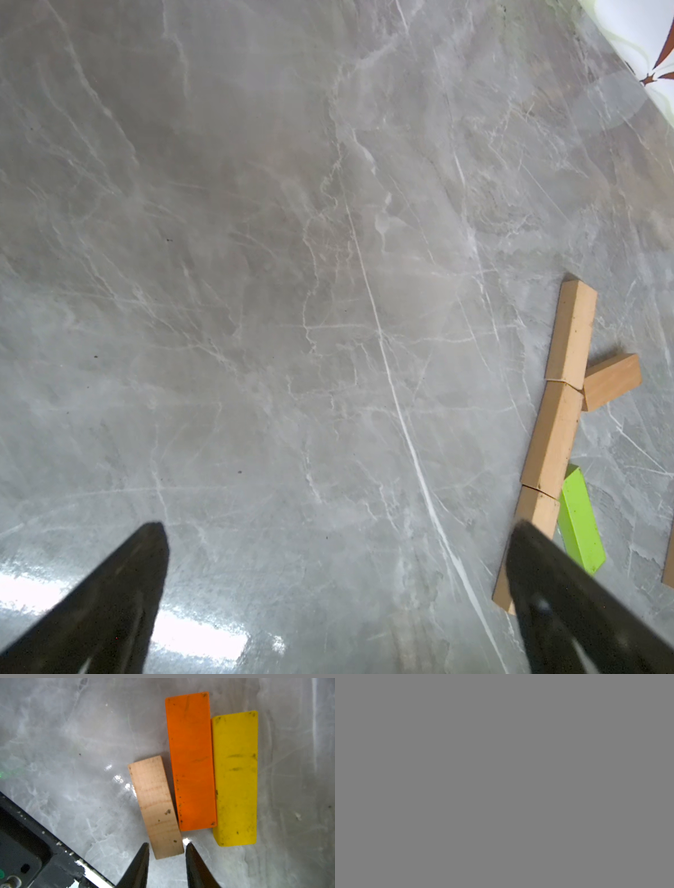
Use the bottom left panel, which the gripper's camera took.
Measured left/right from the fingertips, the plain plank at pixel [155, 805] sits 0.9 centimetres left.
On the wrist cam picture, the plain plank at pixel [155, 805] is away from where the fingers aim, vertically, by 3.4 centimetres up.
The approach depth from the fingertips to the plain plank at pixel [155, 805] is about 0.9 centimetres.
